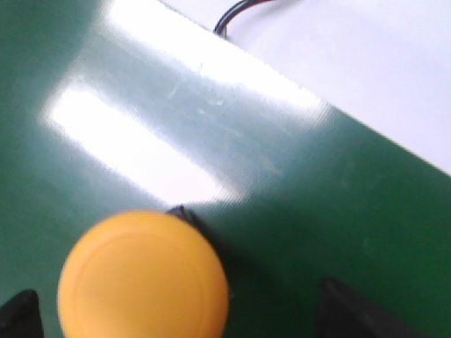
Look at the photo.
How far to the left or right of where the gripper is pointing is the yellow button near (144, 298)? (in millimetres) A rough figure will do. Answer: Left 10 mm
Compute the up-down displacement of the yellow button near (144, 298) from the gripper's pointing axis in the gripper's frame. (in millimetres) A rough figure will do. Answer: Up 15 mm
